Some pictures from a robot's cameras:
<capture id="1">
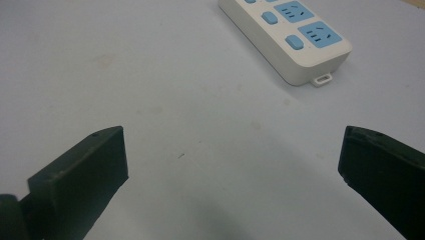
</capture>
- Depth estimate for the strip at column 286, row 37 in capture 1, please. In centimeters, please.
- 21.6 cm
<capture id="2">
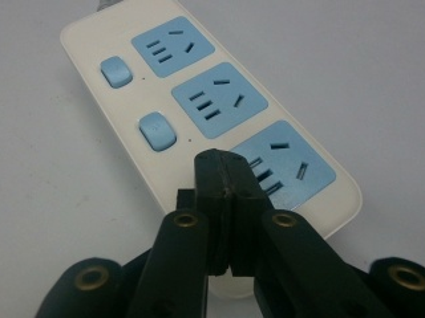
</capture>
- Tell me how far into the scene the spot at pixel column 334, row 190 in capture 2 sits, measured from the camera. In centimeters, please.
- 11.5 cm
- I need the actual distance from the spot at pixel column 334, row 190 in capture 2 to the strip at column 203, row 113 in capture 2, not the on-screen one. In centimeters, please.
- 6.2 cm
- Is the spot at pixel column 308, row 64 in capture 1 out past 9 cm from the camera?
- yes
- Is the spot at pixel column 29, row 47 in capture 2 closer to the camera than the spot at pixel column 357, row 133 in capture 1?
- no
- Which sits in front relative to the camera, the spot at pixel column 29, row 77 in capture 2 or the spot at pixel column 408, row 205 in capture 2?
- the spot at pixel column 408, row 205 in capture 2
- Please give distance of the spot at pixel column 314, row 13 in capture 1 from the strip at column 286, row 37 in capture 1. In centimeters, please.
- 5.8 cm
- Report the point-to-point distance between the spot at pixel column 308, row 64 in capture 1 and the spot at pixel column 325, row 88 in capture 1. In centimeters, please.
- 4.0 cm
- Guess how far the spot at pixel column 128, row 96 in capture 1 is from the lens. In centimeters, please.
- 20.4 cm
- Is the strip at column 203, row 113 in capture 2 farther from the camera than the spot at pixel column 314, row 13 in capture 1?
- no
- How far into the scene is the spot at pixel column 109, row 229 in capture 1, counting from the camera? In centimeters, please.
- 14.6 cm
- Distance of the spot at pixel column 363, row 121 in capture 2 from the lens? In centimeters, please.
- 16.6 cm
